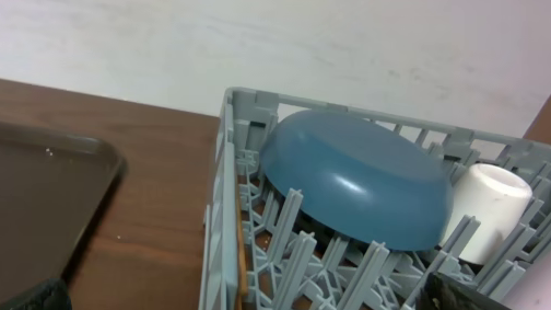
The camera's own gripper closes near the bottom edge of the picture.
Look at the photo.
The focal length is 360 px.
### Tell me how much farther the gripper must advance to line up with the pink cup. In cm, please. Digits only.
12.4

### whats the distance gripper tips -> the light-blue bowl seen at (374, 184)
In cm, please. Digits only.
22.7

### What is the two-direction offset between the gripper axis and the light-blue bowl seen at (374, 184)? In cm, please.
right by 11.0 and down by 5.6

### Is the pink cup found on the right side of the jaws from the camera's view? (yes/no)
yes

